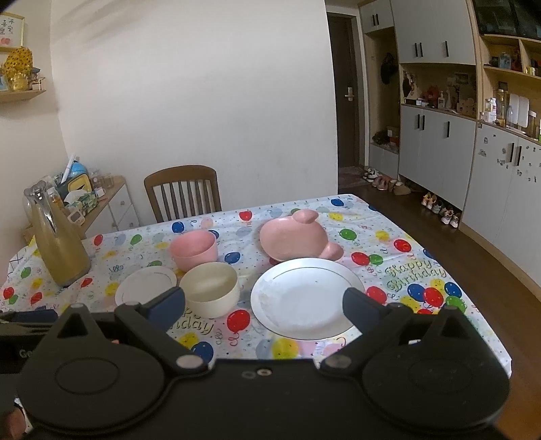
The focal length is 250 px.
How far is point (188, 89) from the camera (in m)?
1.153
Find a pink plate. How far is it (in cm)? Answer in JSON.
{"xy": [296, 236], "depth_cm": 64.8}
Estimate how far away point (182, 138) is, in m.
1.273
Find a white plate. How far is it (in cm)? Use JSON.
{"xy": [147, 283], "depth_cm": 53.5}
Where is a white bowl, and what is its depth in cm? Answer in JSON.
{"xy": [211, 287], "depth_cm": 48.7}
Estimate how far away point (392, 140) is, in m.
2.535
